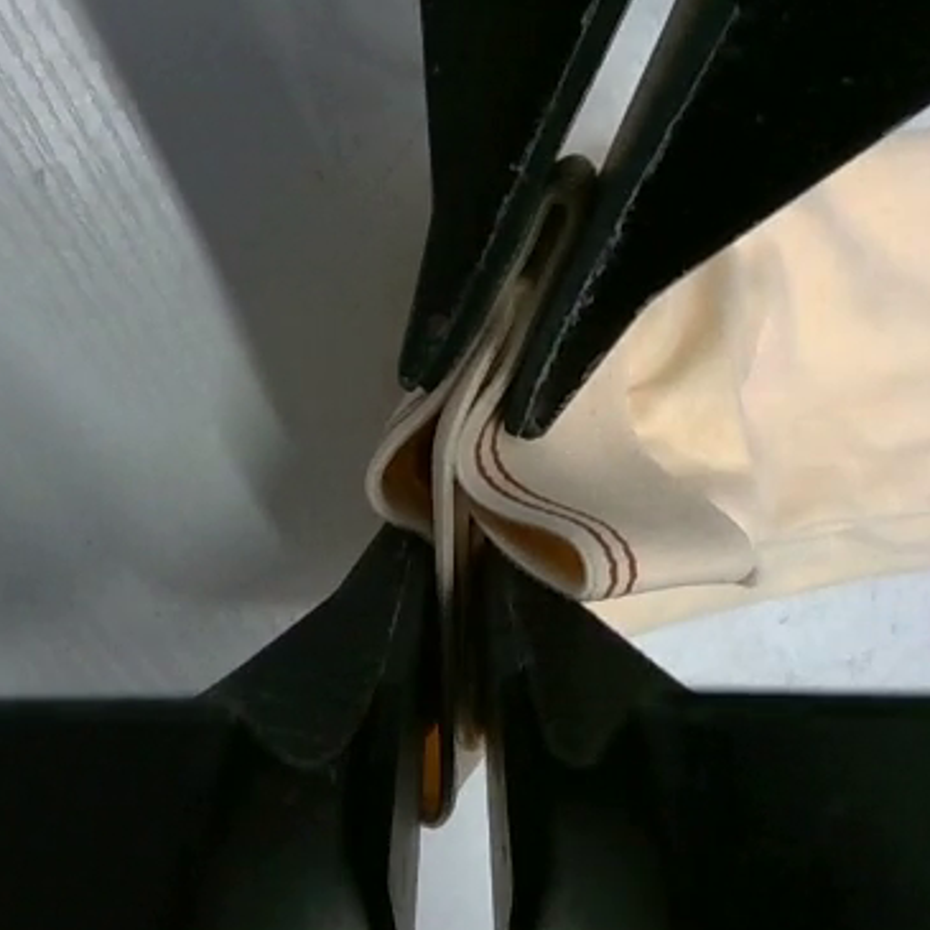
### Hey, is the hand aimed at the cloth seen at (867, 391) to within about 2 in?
No

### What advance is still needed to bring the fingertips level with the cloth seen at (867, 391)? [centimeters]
5.8 cm along the approach axis.

